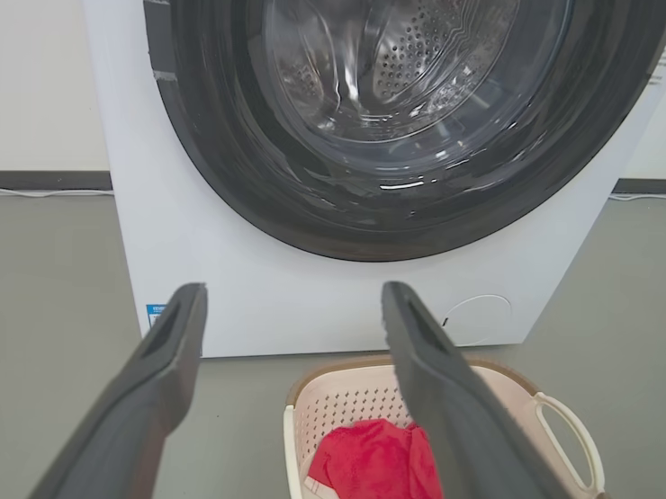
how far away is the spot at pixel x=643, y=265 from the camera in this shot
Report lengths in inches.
Approximately 46 in
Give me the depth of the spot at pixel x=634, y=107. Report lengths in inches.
Approximately 21 in
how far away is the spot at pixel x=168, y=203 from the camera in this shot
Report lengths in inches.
Approximately 22 in
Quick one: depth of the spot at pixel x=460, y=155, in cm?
Approximately 57 cm
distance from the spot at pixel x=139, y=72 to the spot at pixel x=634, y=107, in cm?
Approximately 57 cm
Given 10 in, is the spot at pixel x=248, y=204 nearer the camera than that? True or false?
False
